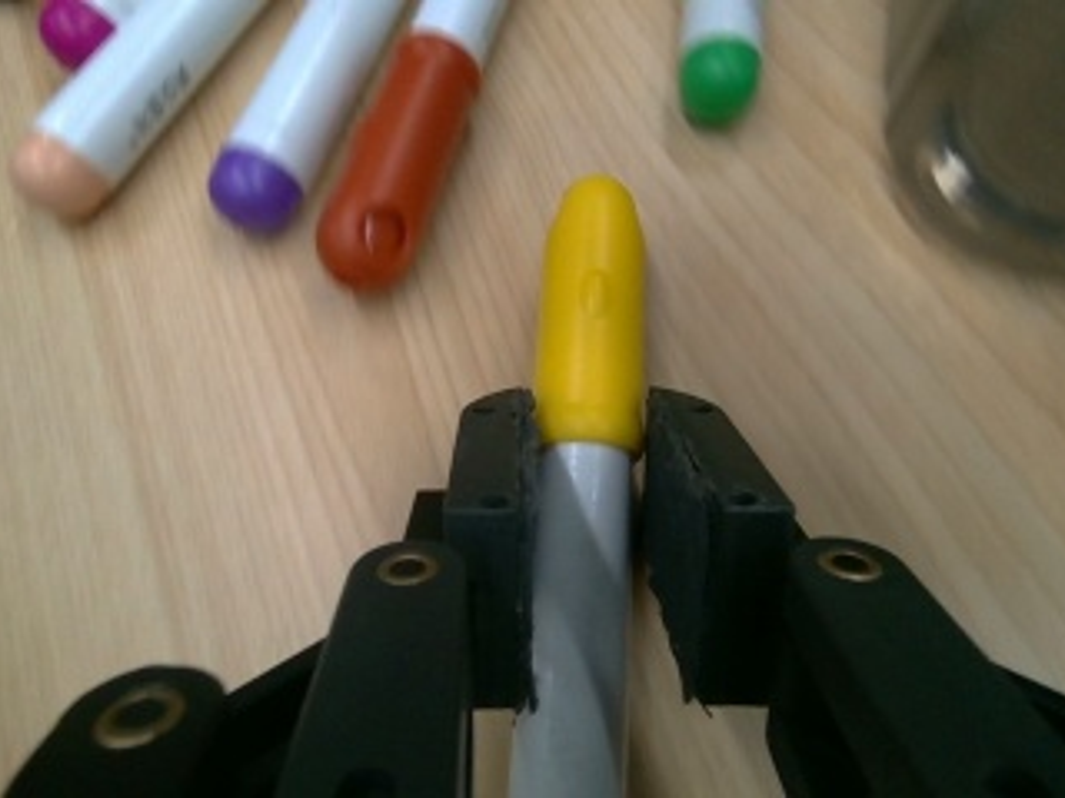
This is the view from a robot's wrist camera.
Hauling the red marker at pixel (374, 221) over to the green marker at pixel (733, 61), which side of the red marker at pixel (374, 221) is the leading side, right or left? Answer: right
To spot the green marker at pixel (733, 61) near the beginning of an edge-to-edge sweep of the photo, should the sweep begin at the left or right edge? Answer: right
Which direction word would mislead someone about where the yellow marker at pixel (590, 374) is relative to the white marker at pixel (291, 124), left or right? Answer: left
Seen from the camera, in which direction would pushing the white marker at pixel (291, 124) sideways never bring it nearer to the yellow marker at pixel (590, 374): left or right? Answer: left
